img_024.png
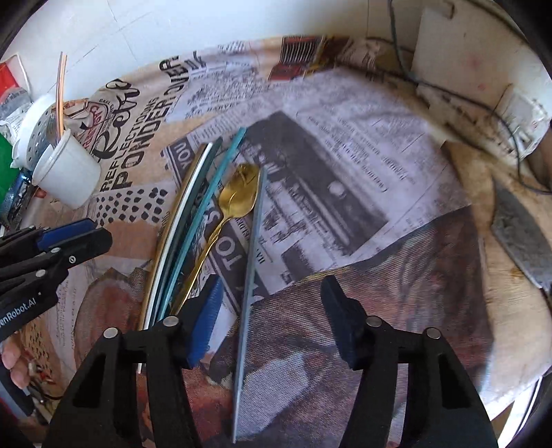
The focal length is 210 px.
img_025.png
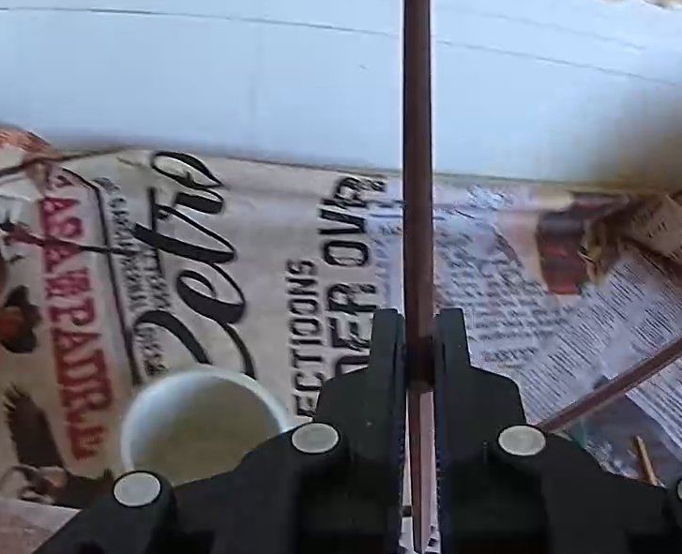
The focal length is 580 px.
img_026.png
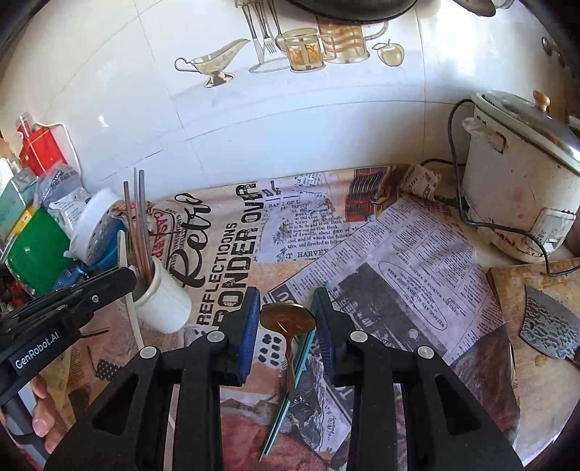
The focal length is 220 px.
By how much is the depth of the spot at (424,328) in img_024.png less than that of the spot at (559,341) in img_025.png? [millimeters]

341 mm

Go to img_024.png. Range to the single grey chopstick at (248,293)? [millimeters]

approx. 147 mm

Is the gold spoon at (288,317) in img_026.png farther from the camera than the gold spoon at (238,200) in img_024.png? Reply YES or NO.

NO

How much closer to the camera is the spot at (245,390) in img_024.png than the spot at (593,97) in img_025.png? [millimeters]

324 mm

